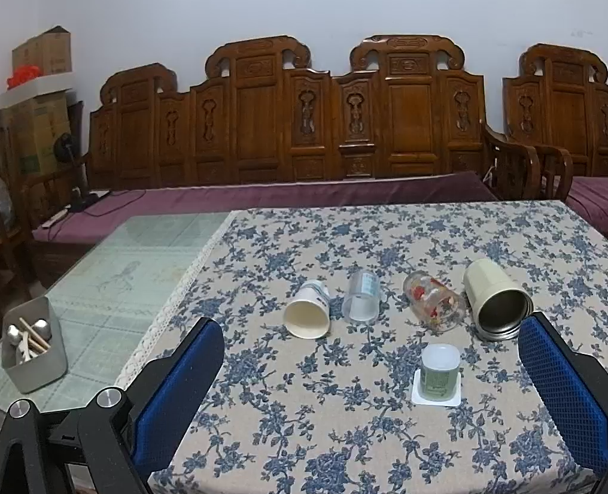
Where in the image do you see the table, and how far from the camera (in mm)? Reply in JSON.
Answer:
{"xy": [349, 443], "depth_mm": 383}

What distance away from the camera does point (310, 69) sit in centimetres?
155.2

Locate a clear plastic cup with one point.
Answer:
[362, 303]

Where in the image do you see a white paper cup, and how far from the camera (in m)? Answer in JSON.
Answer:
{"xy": [307, 309], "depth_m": 0.547}

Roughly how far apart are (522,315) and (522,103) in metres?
1.38

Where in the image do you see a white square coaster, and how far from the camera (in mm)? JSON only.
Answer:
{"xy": [419, 399], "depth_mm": 424}

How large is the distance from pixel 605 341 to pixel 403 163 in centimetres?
126.4

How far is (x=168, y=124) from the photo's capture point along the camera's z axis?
174.0cm

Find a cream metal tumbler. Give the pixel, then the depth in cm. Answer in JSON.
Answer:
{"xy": [496, 308], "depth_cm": 49.7}

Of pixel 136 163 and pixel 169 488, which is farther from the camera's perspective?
pixel 136 163

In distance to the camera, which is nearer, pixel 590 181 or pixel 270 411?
pixel 270 411

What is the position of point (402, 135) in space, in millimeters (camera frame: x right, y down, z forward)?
(433, -499, 1551)

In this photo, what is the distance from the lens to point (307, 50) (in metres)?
1.52

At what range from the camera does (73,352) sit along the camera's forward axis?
56.2 cm

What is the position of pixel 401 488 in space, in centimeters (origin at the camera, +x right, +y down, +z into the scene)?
(8.9, 25.7, 31.8)

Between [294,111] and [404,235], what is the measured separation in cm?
102.3

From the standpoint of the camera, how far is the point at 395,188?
1422mm

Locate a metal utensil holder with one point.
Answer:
[33, 353]

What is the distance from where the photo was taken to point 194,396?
98 millimetres

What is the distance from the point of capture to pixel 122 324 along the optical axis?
2.078 feet

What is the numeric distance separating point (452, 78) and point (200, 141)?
4.079 ft

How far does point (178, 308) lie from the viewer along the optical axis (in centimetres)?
65.9

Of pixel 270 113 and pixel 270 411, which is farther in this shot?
pixel 270 113
